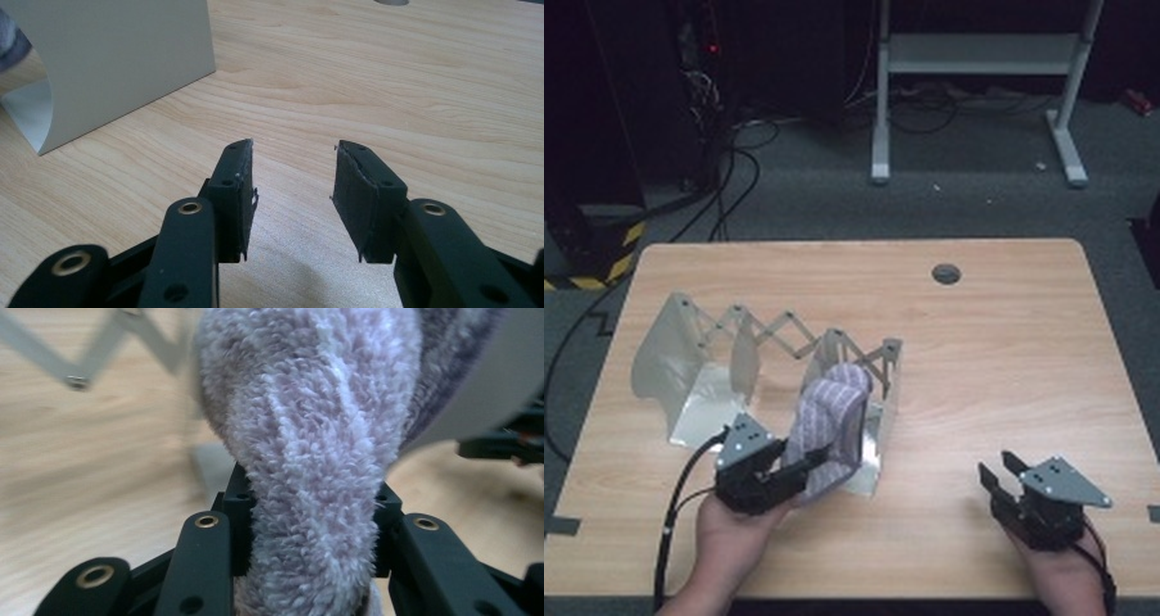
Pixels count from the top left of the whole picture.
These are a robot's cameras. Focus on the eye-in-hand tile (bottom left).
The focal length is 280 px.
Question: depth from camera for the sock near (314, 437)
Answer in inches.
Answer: 2.7 in

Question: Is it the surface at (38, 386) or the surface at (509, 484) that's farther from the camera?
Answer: the surface at (509, 484)

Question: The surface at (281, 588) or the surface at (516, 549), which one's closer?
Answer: the surface at (281, 588)

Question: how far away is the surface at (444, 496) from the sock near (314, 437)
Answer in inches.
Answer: 9.5 in

